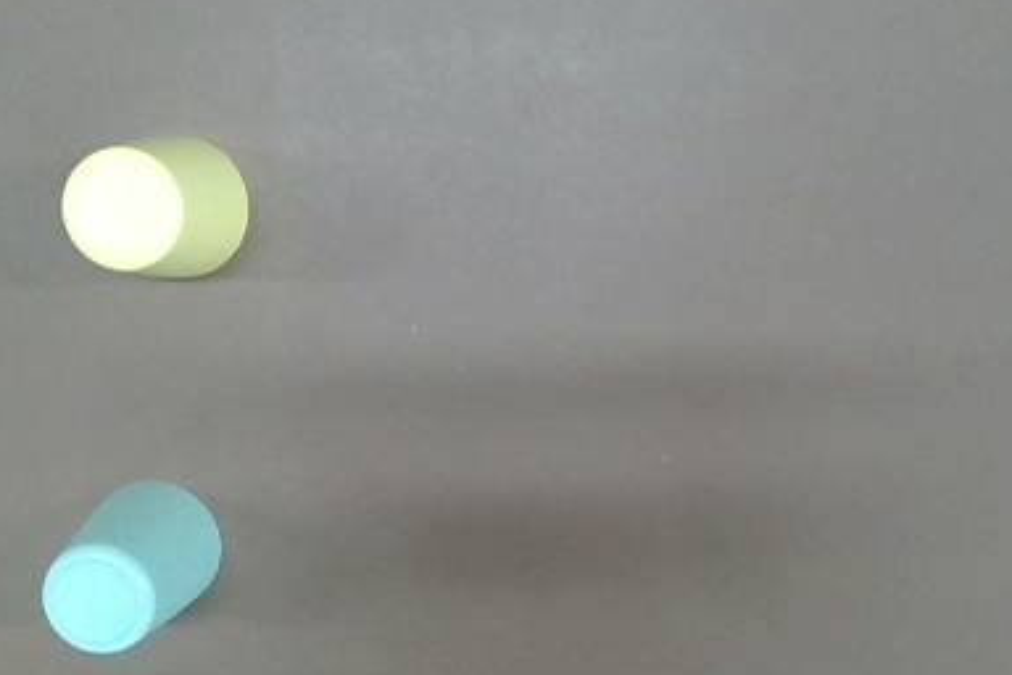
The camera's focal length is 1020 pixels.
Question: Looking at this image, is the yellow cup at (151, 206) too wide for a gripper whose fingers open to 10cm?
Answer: Nope

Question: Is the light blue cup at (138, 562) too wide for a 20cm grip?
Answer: Nope

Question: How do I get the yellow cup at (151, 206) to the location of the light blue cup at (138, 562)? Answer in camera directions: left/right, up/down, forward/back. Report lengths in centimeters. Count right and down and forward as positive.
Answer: [-1.8, +17.0, +3.4]

